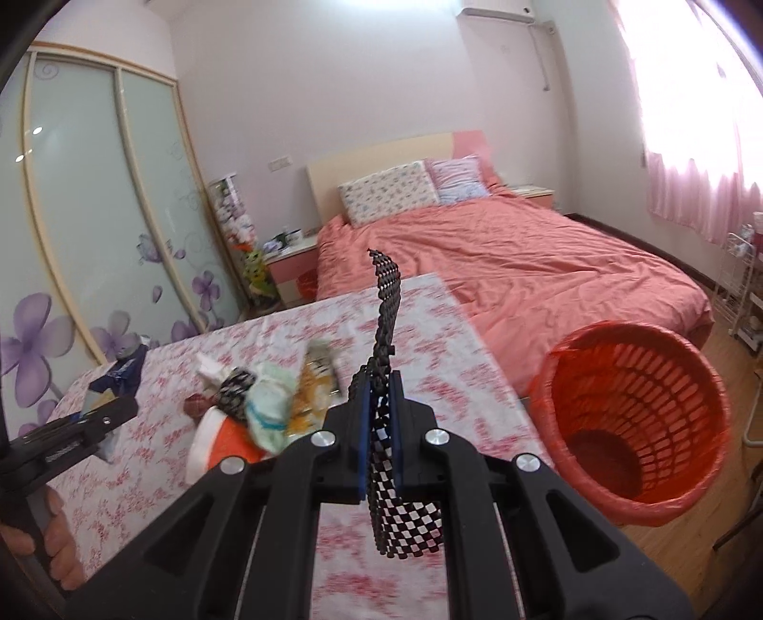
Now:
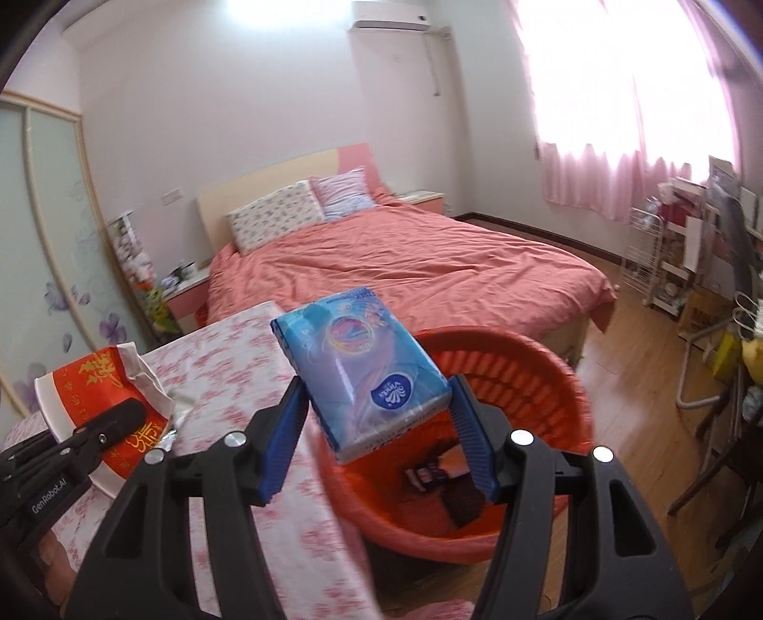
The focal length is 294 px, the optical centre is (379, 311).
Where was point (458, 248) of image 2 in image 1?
[578, 248]
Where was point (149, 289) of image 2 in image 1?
[249, 251]
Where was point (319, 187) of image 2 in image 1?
[434, 169]
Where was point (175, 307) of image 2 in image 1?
[276, 271]
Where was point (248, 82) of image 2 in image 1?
[359, 59]
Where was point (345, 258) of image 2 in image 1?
[467, 243]
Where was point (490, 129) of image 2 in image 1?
[598, 131]
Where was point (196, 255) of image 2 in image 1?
[303, 223]
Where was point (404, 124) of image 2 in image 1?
[515, 116]
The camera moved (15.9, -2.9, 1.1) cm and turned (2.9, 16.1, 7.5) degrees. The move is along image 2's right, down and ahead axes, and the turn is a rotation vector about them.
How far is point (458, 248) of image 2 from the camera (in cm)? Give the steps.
Same point in image 1: (578, 248)
Lens distortion: too large to triangulate
Depth ≈ 124.3 cm
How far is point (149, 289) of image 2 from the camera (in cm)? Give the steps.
Same point in image 1: (249, 251)
Lens distortion: too large to triangulate
Depth ≈ 176.8 cm
